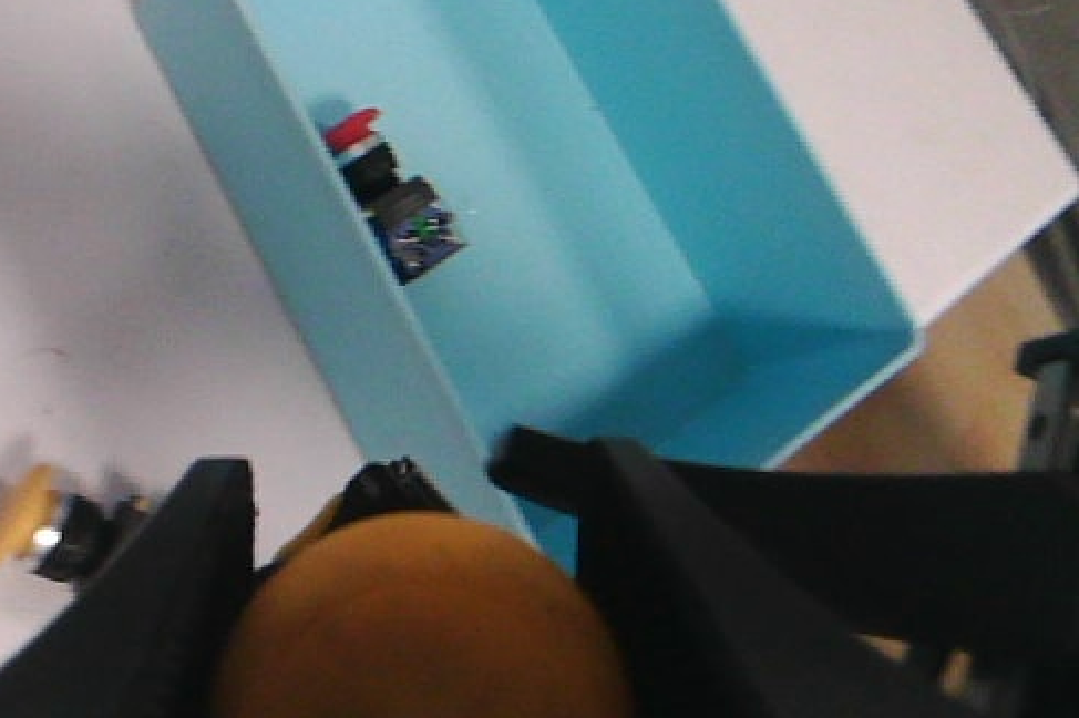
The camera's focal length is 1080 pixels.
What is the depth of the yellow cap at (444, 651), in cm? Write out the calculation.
Physical size ≈ 3.3 cm
Edge pixels: (224, 651), (619, 651)
Size in the image = 619 − 224 = 395 px
Distance from the camera = focal length × physical size ÷ size in the image = 1080 × 3.3 ÷ 395 = 9.0 cm
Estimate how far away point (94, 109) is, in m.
0.474
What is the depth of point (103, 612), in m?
0.080
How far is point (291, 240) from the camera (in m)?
0.449
